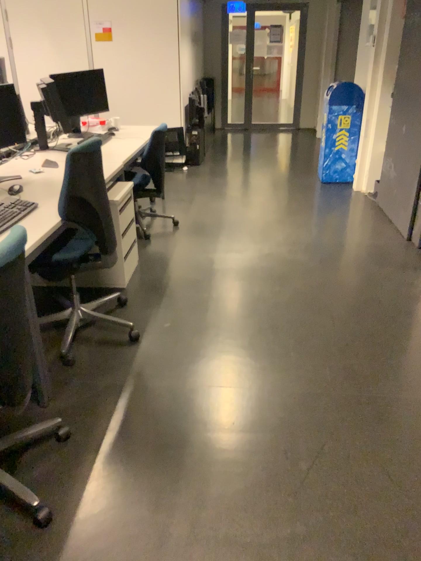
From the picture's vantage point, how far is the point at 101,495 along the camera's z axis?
1.69 meters

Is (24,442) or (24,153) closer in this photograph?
(24,442)

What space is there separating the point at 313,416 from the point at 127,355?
1.00 m

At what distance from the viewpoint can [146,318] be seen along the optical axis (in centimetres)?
280

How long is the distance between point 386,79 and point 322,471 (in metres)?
3.71

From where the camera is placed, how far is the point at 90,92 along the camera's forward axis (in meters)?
4.15

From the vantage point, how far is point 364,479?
174 centimetres

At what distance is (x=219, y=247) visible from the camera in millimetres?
3770

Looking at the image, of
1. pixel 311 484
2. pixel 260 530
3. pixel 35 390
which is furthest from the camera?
pixel 35 390

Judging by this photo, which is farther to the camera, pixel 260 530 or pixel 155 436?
pixel 155 436

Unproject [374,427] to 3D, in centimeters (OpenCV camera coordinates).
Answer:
(70, 64, 198)

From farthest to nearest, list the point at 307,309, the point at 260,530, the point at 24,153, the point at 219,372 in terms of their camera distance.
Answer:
1. the point at 24,153
2. the point at 307,309
3. the point at 219,372
4. the point at 260,530

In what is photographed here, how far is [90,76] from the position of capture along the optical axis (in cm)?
415

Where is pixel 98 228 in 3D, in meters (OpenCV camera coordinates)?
(-0.55, -0.23, 2.33)

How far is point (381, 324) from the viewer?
2.72m

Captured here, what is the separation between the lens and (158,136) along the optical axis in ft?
12.9

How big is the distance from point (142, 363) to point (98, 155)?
41.3 inches

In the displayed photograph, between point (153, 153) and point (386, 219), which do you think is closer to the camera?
point (153, 153)

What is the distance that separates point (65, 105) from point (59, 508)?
320cm

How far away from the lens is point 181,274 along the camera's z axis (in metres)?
3.34

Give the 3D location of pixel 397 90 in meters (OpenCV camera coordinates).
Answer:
(1.65, -1.63, 4.14)

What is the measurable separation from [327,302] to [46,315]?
1.70 meters

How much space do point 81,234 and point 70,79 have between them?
2212 millimetres
